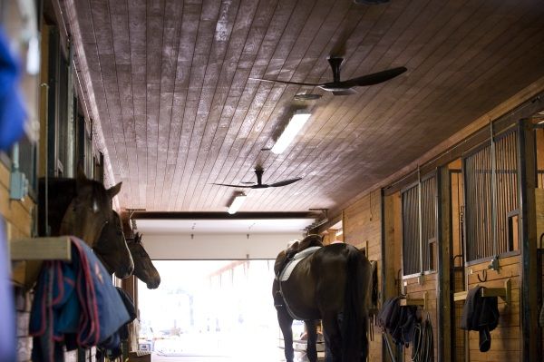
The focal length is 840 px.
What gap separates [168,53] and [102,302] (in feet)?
11.3

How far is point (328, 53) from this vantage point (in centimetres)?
633

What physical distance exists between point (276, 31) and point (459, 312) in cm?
483

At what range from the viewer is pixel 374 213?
12695 millimetres

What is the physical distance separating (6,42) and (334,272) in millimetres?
6733

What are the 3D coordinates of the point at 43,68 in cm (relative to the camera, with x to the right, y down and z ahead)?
(-120, -59, 441)

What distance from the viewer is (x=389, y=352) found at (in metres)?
11.6

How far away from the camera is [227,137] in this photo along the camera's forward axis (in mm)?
9289

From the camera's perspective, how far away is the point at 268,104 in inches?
311

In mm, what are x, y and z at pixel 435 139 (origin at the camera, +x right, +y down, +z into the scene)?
(1853, -472, 9516)

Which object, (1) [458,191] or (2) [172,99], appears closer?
(2) [172,99]

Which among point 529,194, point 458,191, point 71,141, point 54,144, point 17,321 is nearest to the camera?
point 17,321

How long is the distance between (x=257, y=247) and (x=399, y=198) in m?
7.05

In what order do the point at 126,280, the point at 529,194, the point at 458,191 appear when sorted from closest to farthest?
the point at 529,194 → the point at 458,191 → the point at 126,280

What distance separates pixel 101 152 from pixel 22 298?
637 cm

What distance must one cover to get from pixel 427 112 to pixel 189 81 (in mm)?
2573

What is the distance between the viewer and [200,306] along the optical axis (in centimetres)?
3388

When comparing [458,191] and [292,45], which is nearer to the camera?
[292,45]

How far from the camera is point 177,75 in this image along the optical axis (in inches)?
269

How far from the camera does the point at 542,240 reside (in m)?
7.17

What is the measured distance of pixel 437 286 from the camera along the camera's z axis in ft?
31.3

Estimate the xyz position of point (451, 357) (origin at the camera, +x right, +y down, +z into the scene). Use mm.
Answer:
(1971, 1946, 9250)

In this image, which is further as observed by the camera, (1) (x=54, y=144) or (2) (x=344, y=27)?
(2) (x=344, y=27)
